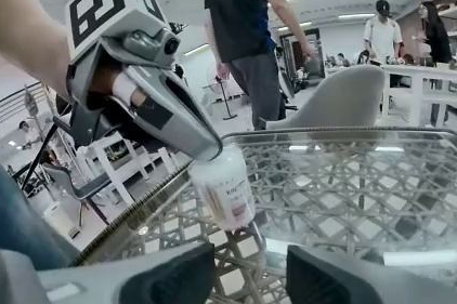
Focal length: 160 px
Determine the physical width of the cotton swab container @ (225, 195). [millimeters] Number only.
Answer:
50
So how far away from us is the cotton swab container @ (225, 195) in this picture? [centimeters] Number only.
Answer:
15.0
